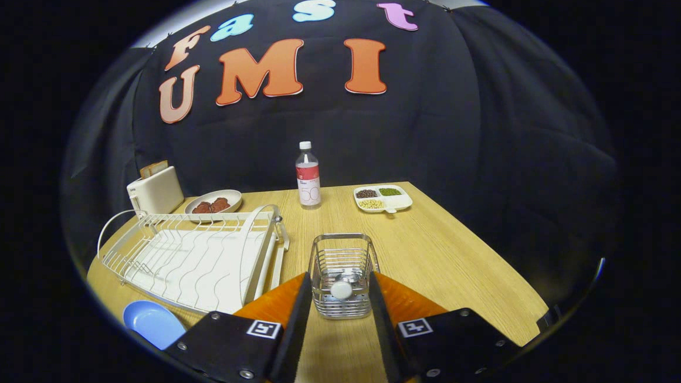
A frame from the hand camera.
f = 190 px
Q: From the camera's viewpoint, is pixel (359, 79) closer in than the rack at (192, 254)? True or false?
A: False
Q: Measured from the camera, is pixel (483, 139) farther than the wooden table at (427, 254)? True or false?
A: True
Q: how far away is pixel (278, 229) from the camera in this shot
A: About 38.0 cm
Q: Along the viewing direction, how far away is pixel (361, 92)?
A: About 59.9 cm
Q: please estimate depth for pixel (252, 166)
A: About 66.8 cm
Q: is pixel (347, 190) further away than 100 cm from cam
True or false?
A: False
